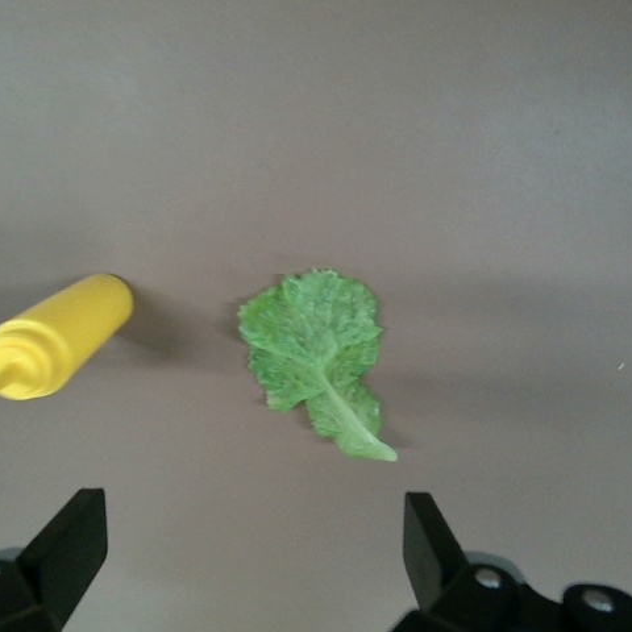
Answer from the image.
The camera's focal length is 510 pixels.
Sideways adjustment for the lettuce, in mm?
31 millimetres right

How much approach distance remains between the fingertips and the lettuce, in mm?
247 millimetres

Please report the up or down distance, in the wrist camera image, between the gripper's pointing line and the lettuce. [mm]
2 millimetres up

